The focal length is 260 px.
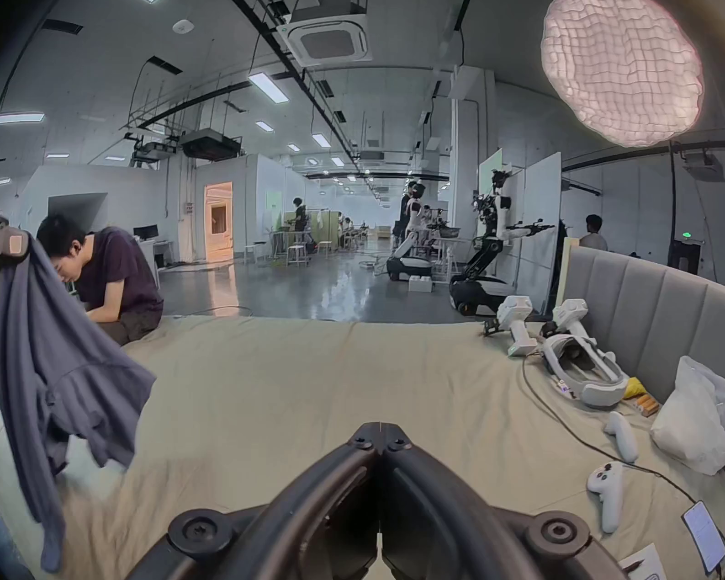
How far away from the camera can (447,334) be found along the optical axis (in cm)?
86.9

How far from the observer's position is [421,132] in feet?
21.041

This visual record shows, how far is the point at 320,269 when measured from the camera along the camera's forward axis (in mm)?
4968

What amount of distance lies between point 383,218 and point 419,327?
617.0 cm

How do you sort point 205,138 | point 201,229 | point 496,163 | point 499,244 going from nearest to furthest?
point 499,244 → point 496,163 → point 205,138 → point 201,229

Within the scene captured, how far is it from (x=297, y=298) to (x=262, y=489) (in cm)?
300.8

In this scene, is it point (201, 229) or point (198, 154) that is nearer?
point (198, 154)

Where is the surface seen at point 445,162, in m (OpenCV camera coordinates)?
(2.246, -3.630, 6.532)

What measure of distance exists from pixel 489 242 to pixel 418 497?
270.9 cm

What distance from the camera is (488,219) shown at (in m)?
2.386

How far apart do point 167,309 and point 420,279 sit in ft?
11.053

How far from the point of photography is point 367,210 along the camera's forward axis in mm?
6819

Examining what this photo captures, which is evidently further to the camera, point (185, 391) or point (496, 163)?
point (496, 163)

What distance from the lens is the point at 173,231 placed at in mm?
5953

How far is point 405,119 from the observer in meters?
6.339

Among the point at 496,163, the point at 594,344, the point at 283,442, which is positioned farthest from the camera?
the point at 496,163

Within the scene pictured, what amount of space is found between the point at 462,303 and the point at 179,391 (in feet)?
8.004

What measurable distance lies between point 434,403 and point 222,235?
780.3cm

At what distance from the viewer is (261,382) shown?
1.895 feet

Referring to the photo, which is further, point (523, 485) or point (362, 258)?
point (362, 258)

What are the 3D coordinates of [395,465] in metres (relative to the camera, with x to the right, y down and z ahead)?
(0.011, 0.060, 0.075)

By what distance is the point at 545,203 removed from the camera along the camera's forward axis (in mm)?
2230

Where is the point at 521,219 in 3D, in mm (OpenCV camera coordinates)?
(2034, -962, 2880)
